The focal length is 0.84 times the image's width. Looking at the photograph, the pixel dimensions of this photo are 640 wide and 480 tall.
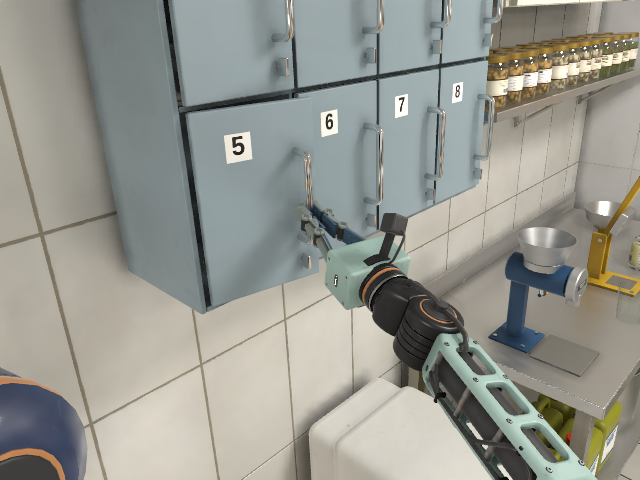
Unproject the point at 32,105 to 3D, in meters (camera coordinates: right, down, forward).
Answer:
(-0.429, -0.201, 0.805)

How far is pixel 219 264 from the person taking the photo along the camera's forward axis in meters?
0.805

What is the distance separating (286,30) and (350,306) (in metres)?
0.390

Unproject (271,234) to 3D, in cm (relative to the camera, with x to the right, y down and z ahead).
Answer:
(-7.5, -0.9, 83.9)

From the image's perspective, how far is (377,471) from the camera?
127.0 cm

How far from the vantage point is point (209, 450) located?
1.252 meters

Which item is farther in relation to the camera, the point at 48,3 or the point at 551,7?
the point at 551,7

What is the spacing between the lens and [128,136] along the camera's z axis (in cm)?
81.8

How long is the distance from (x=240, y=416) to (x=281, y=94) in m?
0.810

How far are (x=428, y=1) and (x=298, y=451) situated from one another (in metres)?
1.177

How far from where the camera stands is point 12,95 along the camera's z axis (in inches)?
30.82

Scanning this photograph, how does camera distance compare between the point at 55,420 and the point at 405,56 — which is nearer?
the point at 55,420

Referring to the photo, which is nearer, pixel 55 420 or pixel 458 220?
pixel 55 420

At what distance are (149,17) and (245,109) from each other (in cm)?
16.5

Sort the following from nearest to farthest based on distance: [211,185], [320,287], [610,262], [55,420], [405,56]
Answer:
[55,420] < [211,185] < [405,56] < [320,287] < [610,262]

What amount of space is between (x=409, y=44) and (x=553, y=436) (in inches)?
29.52

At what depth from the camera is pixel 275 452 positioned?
1.431m

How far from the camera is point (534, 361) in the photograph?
4.885 ft

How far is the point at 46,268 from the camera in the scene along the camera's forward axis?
2.886ft

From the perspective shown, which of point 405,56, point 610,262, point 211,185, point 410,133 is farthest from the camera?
point 610,262

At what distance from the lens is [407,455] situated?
130.0cm

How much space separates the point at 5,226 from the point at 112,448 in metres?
0.496

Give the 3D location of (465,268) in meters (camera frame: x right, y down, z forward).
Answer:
(0.517, 0.101, 1.919)
